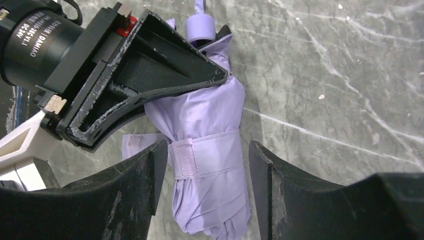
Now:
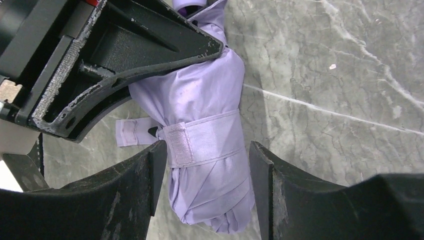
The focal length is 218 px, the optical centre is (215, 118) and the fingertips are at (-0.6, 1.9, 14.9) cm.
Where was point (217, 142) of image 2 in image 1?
[219, 157]
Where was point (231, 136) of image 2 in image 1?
[232, 153]
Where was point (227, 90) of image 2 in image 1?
[230, 112]
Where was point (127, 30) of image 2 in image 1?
[148, 57]
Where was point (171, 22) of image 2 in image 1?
[185, 52]
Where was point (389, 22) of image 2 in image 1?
[368, 63]
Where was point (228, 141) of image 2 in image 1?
[229, 157]
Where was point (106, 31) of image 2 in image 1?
[130, 58]
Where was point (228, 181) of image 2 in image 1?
[228, 193]
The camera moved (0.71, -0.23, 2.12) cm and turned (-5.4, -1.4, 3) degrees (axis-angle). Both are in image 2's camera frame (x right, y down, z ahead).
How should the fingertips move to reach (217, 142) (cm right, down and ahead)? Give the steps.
Match in image 1: (219, 157)
Lens distortion: small
Corrected for the turn = (219, 157) rotated by (5.4, 1.4, -3) degrees = (226, 136)
Disparity in x = 226 - 217 = 9 px, too small to triangulate
Depth ~ 14.8 cm
Right of the camera = (x - centre x) * depth / focal length = (217 - 215) * 14.8 / 218 = 0.1 cm
Down from the camera = (y - centre y) * depth / focal length = (142 - 118) * 14.8 / 218 = 1.6 cm
Offset = (right, down, depth) - fingertips = (0.1, 1.6, 14.8) - (-0.6, 1.9, 14.9) = (0.7, -0.3, -0.1) cm
Between the fingers? yes
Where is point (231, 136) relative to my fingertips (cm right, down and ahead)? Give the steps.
Match in image 1: (232, 153)
Lens distortion: small
Corrected for the turn = (232, 153) rotated by (5.4, 1.4, -3) degrees = (238, 131)
Disparity in x = 238 - 231 = 7 px, too small to triangulate
Depth ~ 15.3 cm
Right of the camera = (x - centre x) * depth / focal length = (231 - 215) * 15.3 / 218 = 1.1 cm
Down from the camera = (y - centre y) * depth / focal length = (136 - 118) * 15.3 / 218 = 1.3 cm
Offset = (right, down, depth) - fingertips = (1.1, 1.3, 15.3) - (-0.6, 1.9, 14.9) = (1.7, -0.6, 0.4) cm
Between the fingers? maybe
